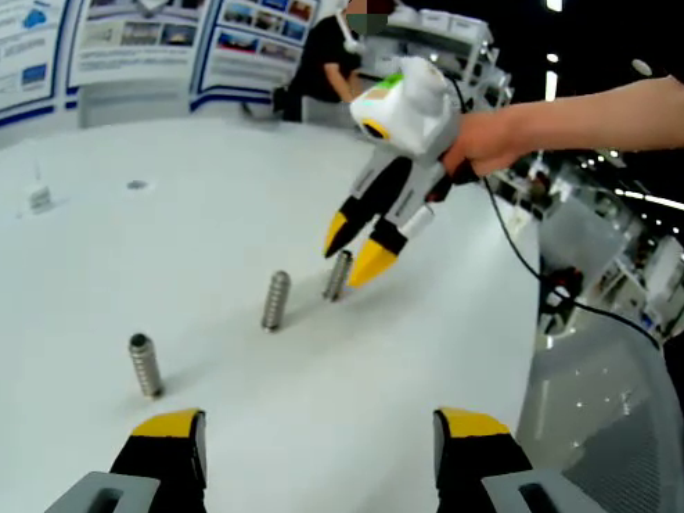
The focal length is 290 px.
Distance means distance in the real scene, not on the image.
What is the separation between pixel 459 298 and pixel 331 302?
19.8 cm

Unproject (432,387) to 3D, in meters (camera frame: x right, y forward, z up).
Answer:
(0.085, 0.242, -0.118)

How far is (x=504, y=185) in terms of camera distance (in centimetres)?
491.8

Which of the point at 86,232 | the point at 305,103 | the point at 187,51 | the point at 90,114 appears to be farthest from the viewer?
the point at 187,51

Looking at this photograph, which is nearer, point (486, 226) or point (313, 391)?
point (313, 391)

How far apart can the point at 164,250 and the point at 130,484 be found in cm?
28.8

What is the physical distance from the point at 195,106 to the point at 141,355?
2.31 meters

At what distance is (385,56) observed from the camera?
221.2 cm

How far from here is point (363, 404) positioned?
0.681 ft

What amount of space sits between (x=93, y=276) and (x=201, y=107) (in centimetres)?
219.8

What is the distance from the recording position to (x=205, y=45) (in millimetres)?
1553

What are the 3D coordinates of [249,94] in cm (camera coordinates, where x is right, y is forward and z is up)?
(-74.0, 212.9, 137.8)

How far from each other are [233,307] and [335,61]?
135.6cm

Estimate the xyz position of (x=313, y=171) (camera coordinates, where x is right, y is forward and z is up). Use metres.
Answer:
(-0.063, 0.662, 0.199)

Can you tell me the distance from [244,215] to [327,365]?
253 millimetres

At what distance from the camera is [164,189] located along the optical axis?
1.283 feet

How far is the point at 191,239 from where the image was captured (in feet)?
1.02

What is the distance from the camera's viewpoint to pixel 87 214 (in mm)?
279

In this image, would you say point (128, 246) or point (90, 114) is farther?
point (90, 114)

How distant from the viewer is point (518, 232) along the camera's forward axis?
36.27 inches

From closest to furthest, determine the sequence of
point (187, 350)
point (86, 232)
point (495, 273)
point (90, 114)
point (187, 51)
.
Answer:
point (187, 350) < point (86, 232) < point (495, 273) < point (90, 114) < point (187, 51)

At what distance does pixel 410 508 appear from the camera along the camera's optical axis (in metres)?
0.14

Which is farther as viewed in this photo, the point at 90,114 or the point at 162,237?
the point at 90,114
